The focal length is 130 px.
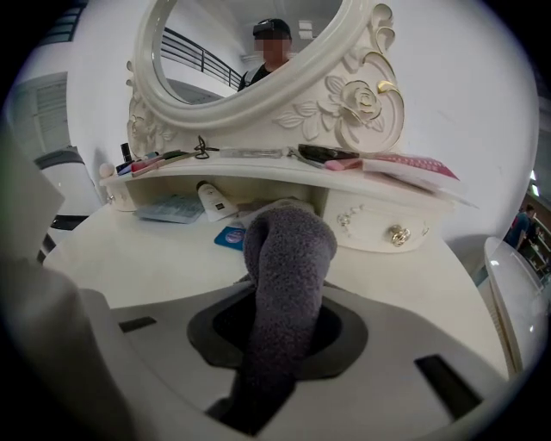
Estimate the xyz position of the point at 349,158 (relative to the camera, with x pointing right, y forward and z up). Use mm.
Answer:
(84, 133, 72)

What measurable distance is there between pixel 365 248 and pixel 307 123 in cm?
20.2

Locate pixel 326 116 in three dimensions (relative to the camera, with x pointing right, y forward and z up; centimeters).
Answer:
(7.5, 16.4, 16.1)

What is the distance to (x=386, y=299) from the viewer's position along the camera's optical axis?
0.324ft

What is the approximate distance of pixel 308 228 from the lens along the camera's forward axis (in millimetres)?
73

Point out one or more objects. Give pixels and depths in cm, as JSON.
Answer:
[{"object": "dark grey cloth", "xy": [288, 258], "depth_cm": 6.6}]

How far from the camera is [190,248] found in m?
0.148

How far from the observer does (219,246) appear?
0.154 meters

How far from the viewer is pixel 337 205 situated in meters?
0.130

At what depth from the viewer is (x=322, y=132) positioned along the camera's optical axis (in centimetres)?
18.0

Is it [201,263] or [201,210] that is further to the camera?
[201,210]

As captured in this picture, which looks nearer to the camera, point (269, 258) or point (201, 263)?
point (269, 258)

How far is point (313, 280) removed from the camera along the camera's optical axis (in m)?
0.062

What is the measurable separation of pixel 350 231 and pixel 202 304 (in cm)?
15.3

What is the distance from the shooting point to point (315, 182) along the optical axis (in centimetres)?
10.9

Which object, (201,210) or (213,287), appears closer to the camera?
(213,287)

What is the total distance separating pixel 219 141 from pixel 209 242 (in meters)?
0.189

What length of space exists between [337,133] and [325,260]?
203 mm
